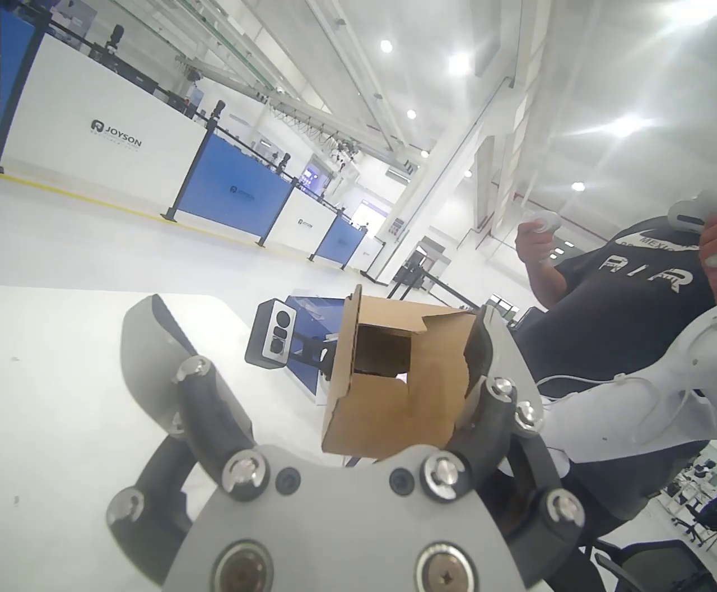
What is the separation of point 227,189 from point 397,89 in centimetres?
446.9

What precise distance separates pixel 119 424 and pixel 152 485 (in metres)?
0.416

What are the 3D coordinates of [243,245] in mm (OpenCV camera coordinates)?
(-1495, -715, 3790)

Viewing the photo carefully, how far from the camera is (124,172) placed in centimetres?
248.0

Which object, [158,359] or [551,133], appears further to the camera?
[551,133]

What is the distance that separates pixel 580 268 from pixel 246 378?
0.915m

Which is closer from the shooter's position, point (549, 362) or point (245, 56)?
point (549, 362)

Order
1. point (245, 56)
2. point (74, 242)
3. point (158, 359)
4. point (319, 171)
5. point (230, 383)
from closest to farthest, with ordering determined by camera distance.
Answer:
point (158, 359) → point (230, 383) → point (74, 242) → point (245, 56) → point (319, 171)

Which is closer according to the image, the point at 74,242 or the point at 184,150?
the point at 74,242

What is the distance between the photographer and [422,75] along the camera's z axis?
4986 mm

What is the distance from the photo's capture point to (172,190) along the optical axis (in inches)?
113.78

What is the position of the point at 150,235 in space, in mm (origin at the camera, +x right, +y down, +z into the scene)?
(-1876, -570, 2464)

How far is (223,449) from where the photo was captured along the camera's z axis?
63 mm

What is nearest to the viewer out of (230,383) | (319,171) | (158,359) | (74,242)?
(158,359)

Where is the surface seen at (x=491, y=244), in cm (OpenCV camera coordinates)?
(379.9, -136.3, 703.7)

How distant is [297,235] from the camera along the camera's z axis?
4686 millimetres

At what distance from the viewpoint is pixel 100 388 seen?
15.05 inches

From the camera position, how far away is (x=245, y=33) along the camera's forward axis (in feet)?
15.710

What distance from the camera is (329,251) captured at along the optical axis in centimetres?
554.0

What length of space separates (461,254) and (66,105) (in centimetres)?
756.1

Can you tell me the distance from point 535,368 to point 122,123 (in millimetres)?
3424

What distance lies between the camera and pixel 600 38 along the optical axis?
336.0cm

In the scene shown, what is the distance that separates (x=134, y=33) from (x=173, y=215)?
349.6cm
